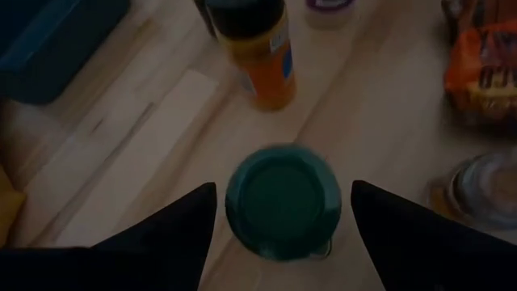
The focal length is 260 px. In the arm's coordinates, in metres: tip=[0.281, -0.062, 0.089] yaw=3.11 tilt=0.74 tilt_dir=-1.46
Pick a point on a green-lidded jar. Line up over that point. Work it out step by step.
Green-lidded jar: at (282, 201)
Spot straight below the gripper: (284, 193)
Gap right in the image ~ -0.001 m
Gap up in the image ~ -0.005 m
Image right, in the arm's axes = (cos(yaw), sin(yaw)) = (cos(3.11), sin(3.11)) = (-1.000, 0.032)
Image up, in the arm's axes = (-sin(yaw), cos(yaw)) = (-0.032, -1.000)
Move = gap right * image right + gap up * image up = -0.001 * (-1.000, 0.032) + (-0.005) * (-0.032, -1.000) = (0.001, 0.005) m
Goal = tip + move = (0.281, -0.062) + (0.001, 0.005) = (0.282, -0.057) m
Length of the move = sqrt(0.001**2 + 0.005**2) = 0.005 m
Already lined up (within 0.02 m)? 0.005 < 0.02, so yes
